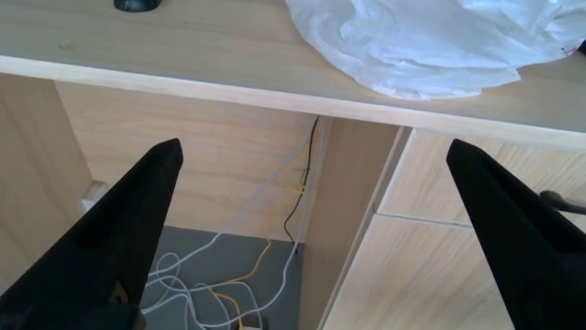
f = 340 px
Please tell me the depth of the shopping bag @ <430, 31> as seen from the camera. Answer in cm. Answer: 27.5 cm
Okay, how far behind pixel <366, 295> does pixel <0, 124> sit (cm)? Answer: 19.8 cm
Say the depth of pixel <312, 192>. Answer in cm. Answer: 101.4 cm
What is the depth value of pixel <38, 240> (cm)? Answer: 92.5 cm
